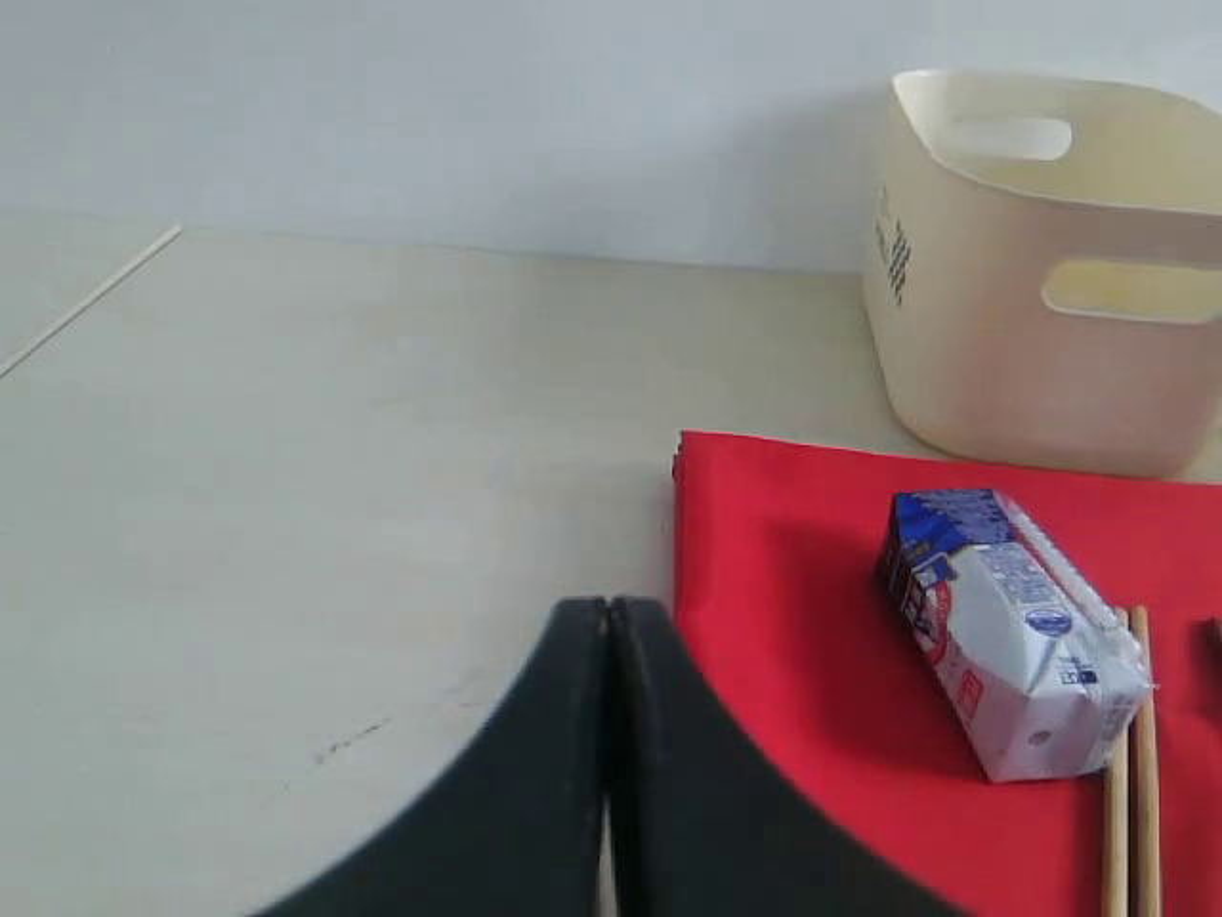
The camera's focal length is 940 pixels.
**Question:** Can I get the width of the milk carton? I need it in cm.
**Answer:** 6.1

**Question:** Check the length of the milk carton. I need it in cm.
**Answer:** 11.0

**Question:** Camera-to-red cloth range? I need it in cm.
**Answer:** 36.8

